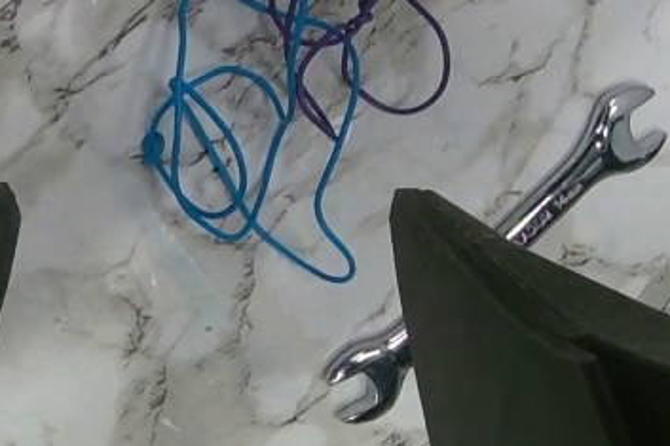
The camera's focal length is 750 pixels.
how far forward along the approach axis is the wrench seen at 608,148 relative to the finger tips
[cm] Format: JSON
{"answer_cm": 7.0}
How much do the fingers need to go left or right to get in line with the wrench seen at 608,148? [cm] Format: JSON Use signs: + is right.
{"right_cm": 13.1}
